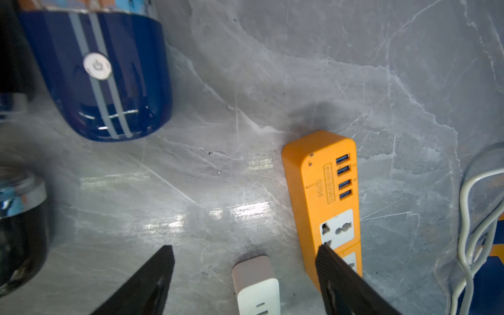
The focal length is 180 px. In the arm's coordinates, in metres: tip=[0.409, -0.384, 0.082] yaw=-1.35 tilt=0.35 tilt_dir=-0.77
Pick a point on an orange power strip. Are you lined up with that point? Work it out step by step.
Orange power strip: pixel (319, 158)
Spot straight below the gripper: (225, 197)
Offset right in the picture ≈ 0.066 m
Offset up in the picture ≈ 0.037 m
Picture right, in the arm's axes = (cos(yaw), sin(yaw)) = (cos(-1.35), sin(-1.35)) = (0.219, -0.976)
Picture up, in the arm's axes = (-sin(yaw), cos(yaw)) = (0.976, 0.219)
Move = offset right × picture right + offset up × picture up = 0.066 × (0.219, -0.976) + 0.037 × (0.976, 0.219) = (0.051, -0.056) m
Target = tip + move = (0.409, -0.384) + (0.051, -0.056) = (0.460, -0.440) m
Length of the move = √(0.051² + (-0.056)²) = 0.076 m
Lined up (within 0.02 m)? 0.076 ≥ 0.02, so no
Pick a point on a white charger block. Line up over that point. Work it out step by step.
White charger block: pixel (254, 280)
Spot straight below the gripper: (225, 197)
Offset right in the picture ≈ 0.020 m
Offset up in the picture ≈ -0.070 m
Picture right, in the arm's axes = (cos(yaw), sin(yaw)) = (cos(-1.35), sin(-1.35)) = (0.219, -0.976)
Picture up, in the arm's axes = (-sin(yaw), cos(yaw)) = (0.976, 0.219)
Move = offset right × picture right + offset up × picture up = 0.020 × (0.219, -0.976) + (-0.070) × (0.976, 0.219) = (-0.064, -0.035) m
Target = tip + move = (0.409, -0.384) + (-0.064, -0.035) = (0.345, -0.419) m
Length of the move = √((-0.064)² + (-0.035)²) = 0.073 m
Lined up before moving (within 0.02 m)? 0.073 ≥ 0.02, so no
